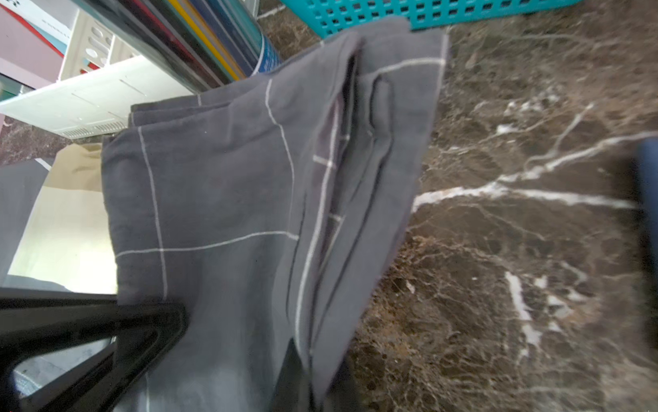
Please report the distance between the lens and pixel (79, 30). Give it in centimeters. Close to 25.9cm.
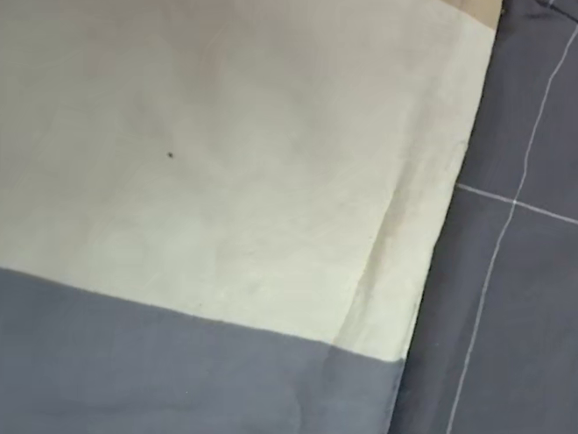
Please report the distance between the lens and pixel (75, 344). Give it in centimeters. Close to 17.5cm.
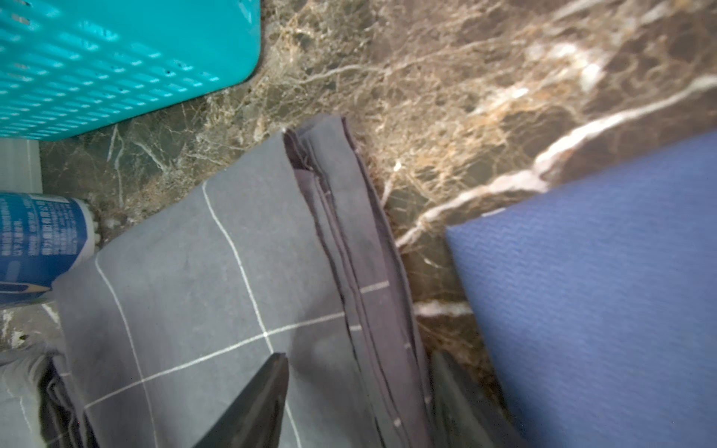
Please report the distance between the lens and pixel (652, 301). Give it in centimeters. Close to 6.7cm.
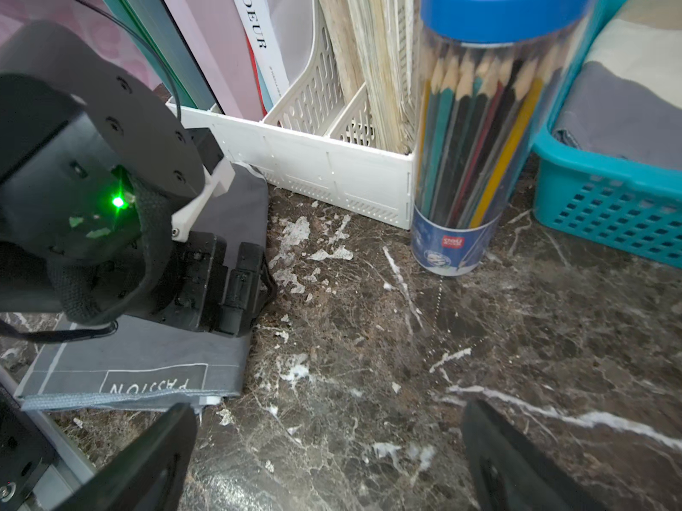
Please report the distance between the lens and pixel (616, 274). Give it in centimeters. Close to 25.2cm.
